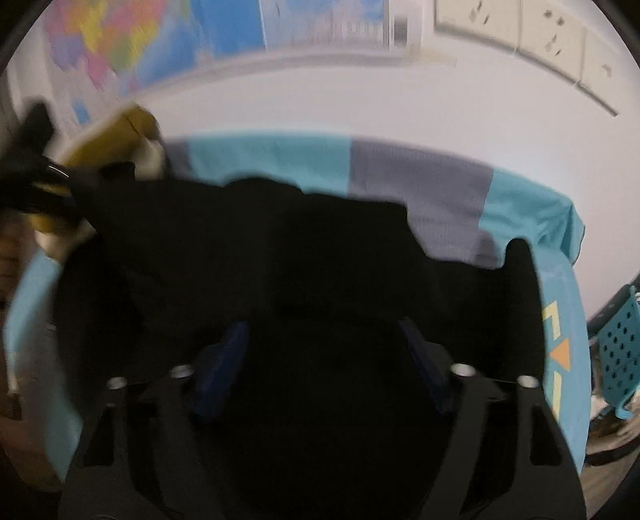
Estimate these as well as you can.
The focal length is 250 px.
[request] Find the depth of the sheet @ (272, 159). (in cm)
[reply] 32.2
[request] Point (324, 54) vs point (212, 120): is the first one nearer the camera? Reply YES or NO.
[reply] YES
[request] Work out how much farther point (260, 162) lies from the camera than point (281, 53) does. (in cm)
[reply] 13.3
